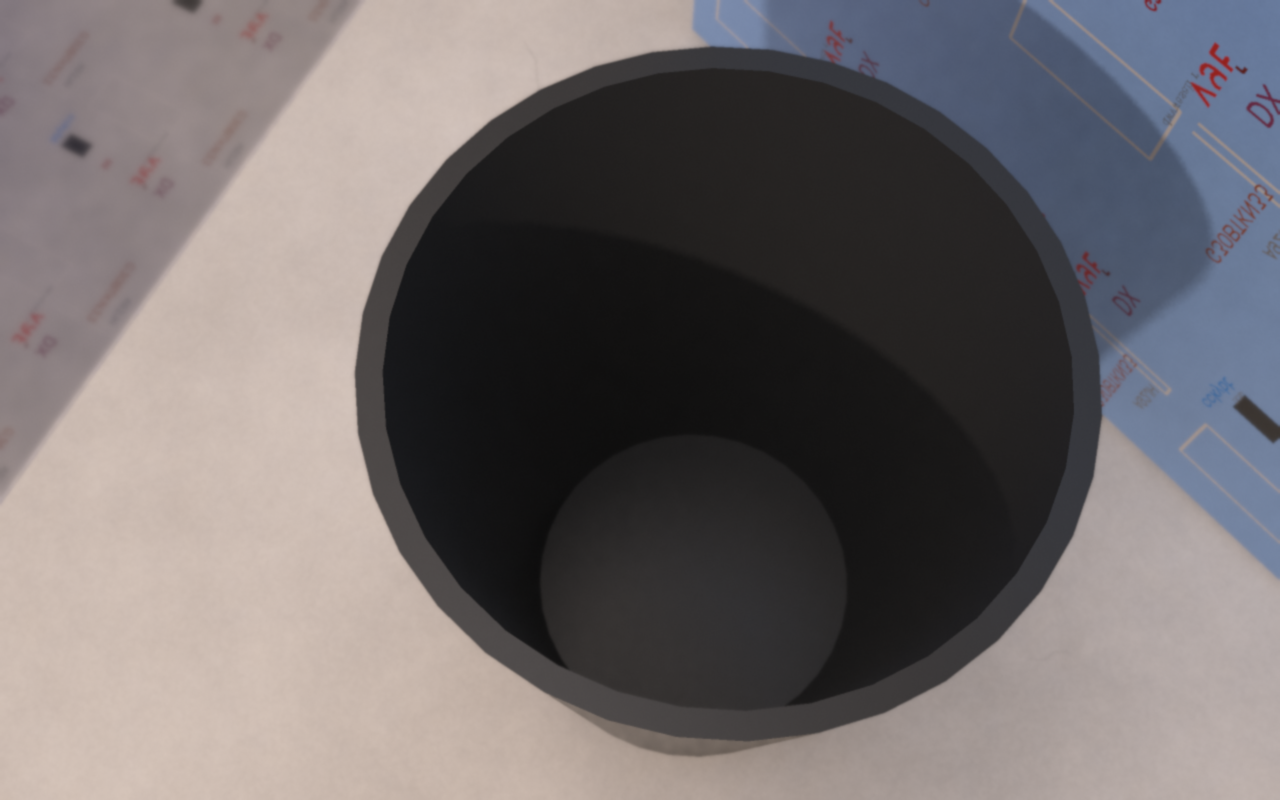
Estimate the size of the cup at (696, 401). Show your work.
Actual size ≈ 8.0 cm
Edges: (370, 483), (1086, 304)
Apparent size = √((1086 - 370)² + (483 - 304)²) = 738 px
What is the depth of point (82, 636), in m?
0.254
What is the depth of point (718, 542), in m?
0.256
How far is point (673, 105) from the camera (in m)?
0.186
